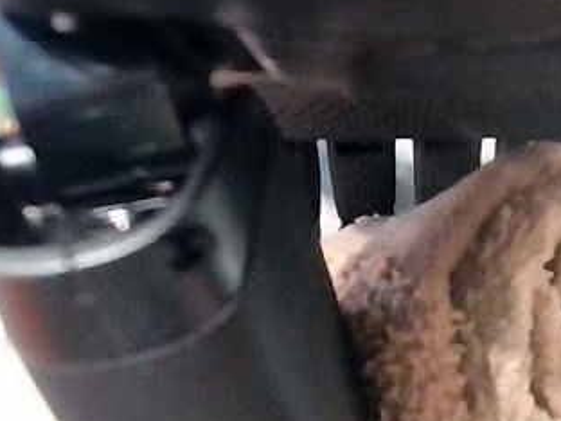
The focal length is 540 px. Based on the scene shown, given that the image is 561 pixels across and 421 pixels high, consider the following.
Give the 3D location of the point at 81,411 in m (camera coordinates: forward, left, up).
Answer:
(0.065, 0.022, -0.023)

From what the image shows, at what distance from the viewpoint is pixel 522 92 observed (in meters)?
0.062

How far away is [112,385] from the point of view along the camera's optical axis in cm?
6.3

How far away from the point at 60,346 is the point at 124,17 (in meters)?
0.034

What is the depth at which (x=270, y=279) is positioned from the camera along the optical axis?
64 mm

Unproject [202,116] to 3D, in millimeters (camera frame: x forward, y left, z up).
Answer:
(64, 8, 10)

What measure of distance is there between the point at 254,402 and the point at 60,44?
0.139ft

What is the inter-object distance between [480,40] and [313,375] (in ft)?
0.145

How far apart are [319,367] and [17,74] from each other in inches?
1.76

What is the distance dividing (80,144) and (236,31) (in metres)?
0.020

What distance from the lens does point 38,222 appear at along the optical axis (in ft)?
0.208

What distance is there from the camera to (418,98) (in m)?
0.067

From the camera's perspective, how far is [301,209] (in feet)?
0.235

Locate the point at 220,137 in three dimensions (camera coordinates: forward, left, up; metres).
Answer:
(0.062, 0.006, 0.008)

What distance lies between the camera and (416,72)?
62 mm

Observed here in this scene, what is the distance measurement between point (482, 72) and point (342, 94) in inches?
0.69

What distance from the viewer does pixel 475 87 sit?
0.063 meters

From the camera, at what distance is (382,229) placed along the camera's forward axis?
0.081m
